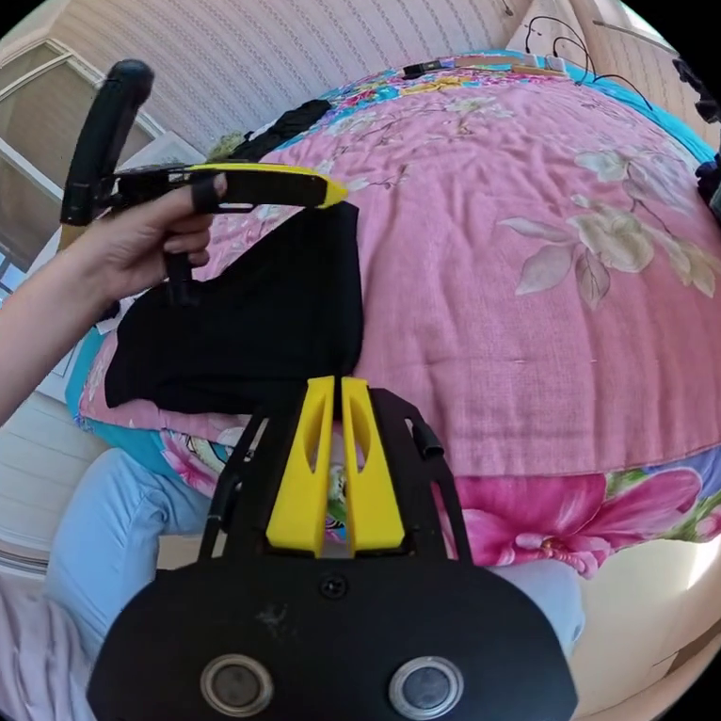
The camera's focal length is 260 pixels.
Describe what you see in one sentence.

A person holding a black and yellow hand-held gripper is by a bed with a pink floral cover, where a piece of black fabric is laid out in front of my own yellow-tipped gripper.

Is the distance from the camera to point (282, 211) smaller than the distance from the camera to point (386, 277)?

nope

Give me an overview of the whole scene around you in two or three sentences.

I'm looking across a bed in a room with pale patterned wallpaper, and the bed has a pink floral cover over brighter floral and turquoise bedding. A black piece of fabric lies near the edge, with a person in light blue pants beside it holding a black and yellow gripper. Dark cables and a few small items are at the far side of the bed, and more dark cloth lies along its left side.

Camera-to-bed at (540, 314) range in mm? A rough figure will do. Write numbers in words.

one hundred fifty-four millimetres

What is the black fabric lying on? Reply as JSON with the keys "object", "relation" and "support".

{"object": "black fabric", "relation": "on", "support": "pink floral bed cover"}

